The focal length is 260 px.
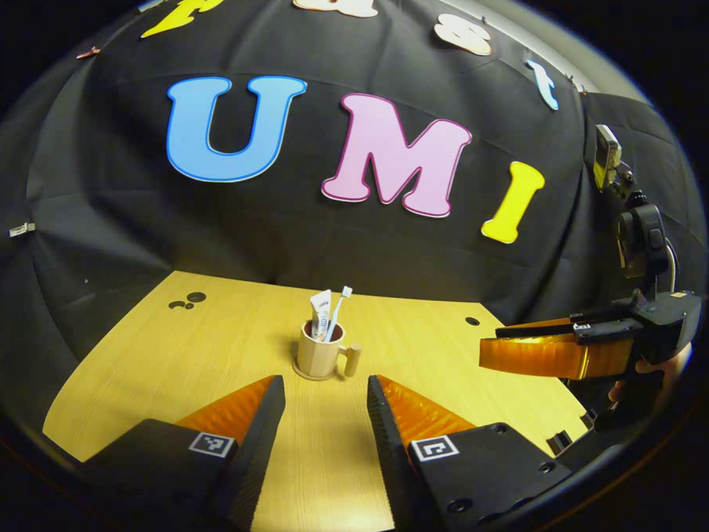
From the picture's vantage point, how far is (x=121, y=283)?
1.597ft

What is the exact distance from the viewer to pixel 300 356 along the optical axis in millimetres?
418

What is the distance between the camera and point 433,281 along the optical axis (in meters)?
0.791

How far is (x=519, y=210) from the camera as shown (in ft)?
2.193

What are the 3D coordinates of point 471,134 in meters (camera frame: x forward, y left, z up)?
(0.534, -0.319, 0.392)

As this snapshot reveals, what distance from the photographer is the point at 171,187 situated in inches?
18.45

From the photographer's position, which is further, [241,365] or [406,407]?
[241,365]

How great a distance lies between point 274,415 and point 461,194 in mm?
689

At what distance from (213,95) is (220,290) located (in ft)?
1.865

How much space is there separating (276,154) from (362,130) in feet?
0.666

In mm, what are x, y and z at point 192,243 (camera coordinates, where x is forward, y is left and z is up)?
(574, 432, 71)

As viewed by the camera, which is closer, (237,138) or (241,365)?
(241,365)

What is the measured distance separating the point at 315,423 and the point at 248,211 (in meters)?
0.531

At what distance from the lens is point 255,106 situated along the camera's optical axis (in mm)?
418

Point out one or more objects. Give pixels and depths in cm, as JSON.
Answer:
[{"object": "desk", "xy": [167, 356], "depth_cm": 34.5}, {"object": "toothpaste", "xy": [321, 311], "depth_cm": 40.1}, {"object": "coaster", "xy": [304, 372], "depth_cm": 42.2}]

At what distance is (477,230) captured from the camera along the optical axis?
69.1 centimetres

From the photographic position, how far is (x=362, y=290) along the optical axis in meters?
0.751

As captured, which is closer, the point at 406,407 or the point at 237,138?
the point at 406,407
